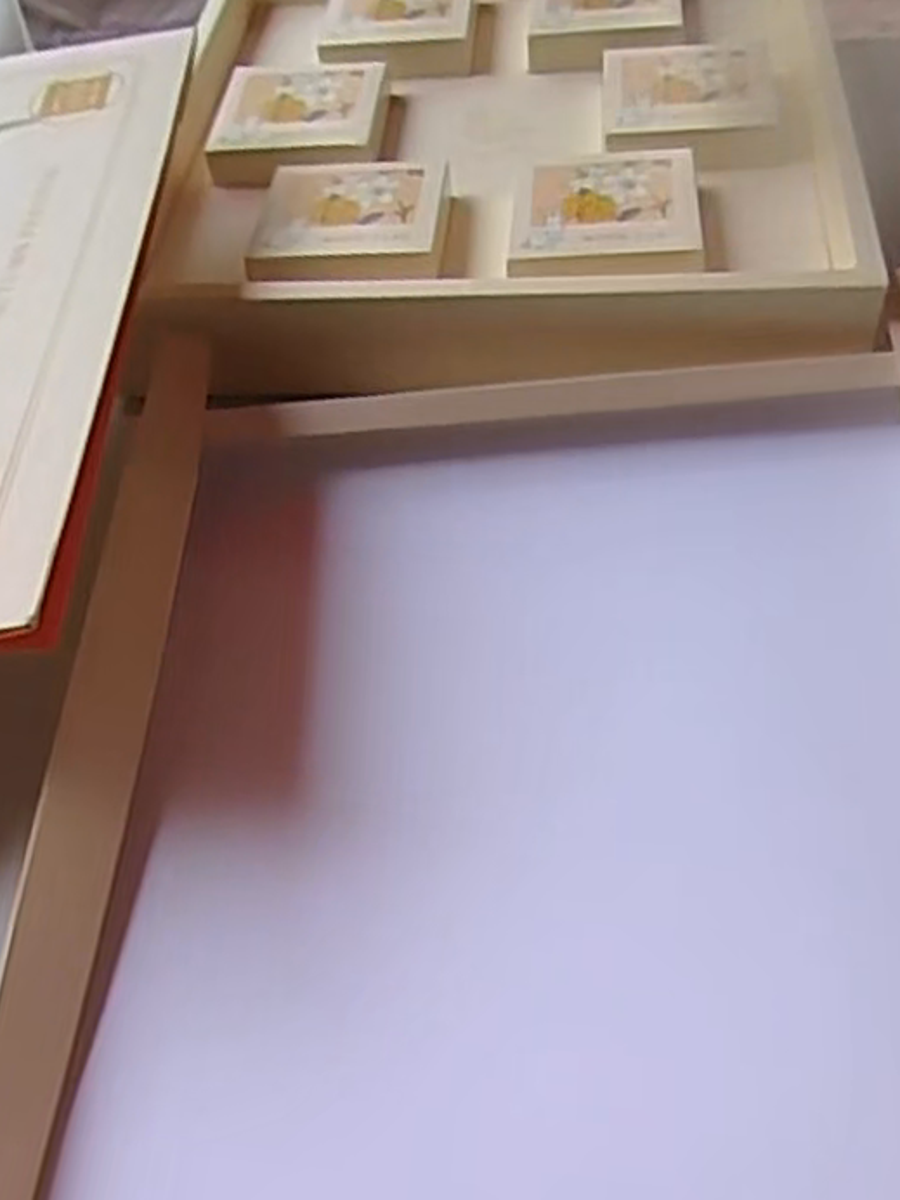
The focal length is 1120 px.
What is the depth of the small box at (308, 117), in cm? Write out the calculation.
Edge pixels: (209, 131), (384, 124)
True size ≈ 9.2 cm
Size in pixels = sqrt((384 - 209)^2 + (131 - 124)^2) = 175 px
Distance = focal length * true size / size in pixels = 1120 * 9.2 / 175 = 58.9 cm
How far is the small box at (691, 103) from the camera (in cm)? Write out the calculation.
Edge pixels: (602, 97), (778, 94)
True size ≈ 8.9 cm
Size in pixels = sqrt((778 - 602)^2 + (97 - 94)^2) = 176 px
Distance = focal length * true size / size in pixels = 1120 * 8.9 / 176 = 56.6 cm
